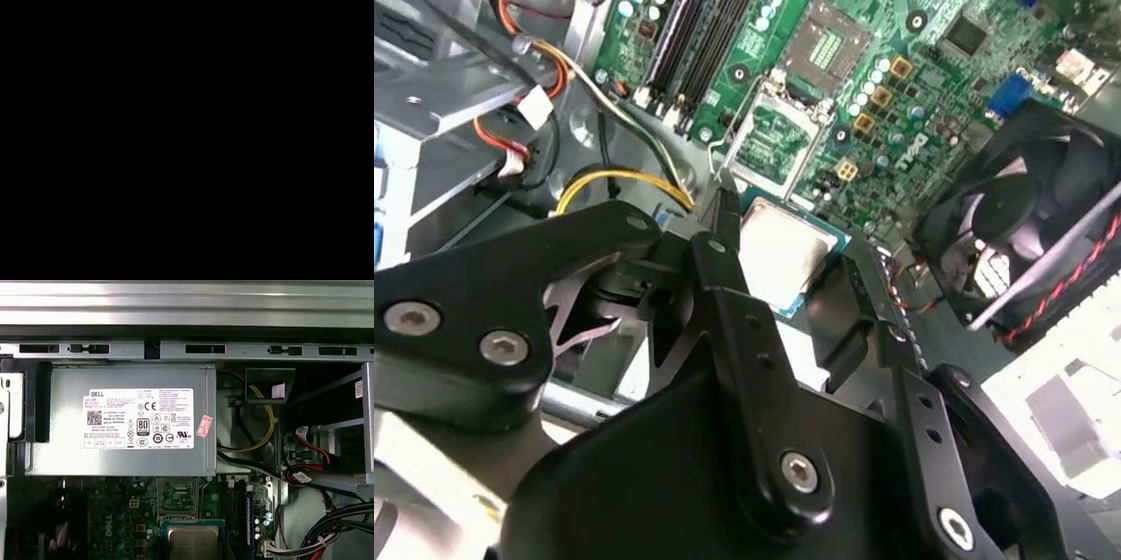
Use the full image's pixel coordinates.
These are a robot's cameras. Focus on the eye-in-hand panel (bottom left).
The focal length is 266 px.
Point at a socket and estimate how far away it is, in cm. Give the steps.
Position in the image: (178, 497)
Opposite edges: (157, 498), (198, 498)
Size in the image = 198 − 157 = 41 px
Physical size ≈ 4.9 cm
Distance from the camera = focal length × physical size ÷ size in the image = 266 × 4.9 ÷ 41 = 31.8 cm
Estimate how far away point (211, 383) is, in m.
0.187
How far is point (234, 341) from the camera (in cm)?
17.9
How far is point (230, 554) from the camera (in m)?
0.128
